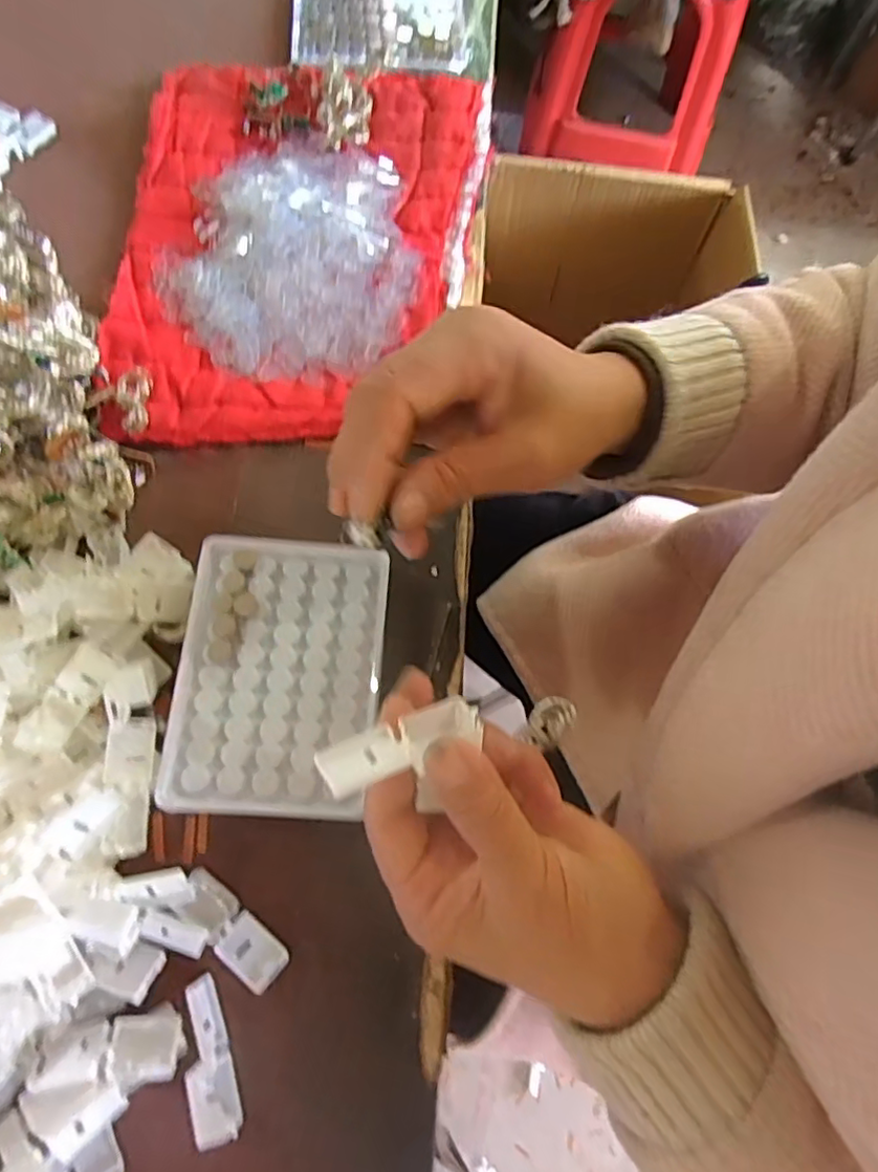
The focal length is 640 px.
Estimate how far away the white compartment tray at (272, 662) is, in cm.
30.5
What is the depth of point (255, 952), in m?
0.28
